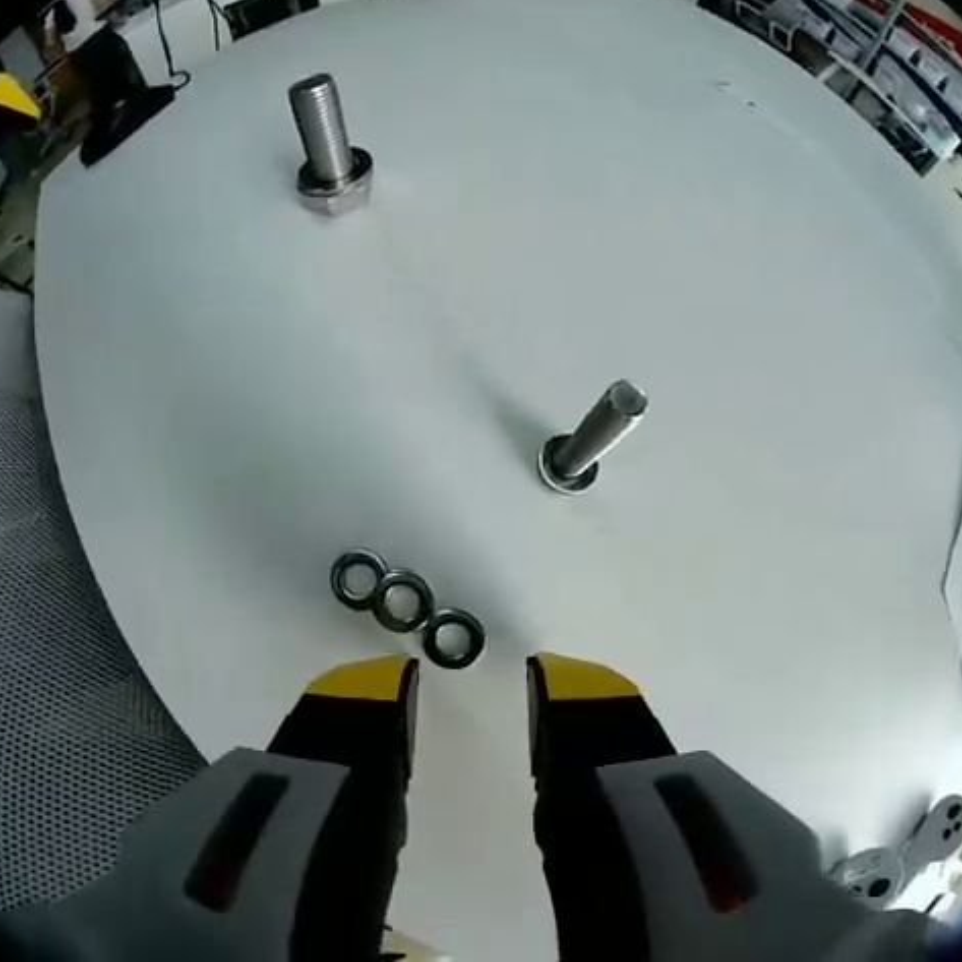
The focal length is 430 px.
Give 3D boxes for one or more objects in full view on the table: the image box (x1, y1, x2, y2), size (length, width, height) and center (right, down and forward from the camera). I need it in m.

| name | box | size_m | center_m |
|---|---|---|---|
| silver metal bolt | [537, 380, 649, 494] | [0.019, 0.015, 0.062] | [0.029, -0.010, 0.113] |

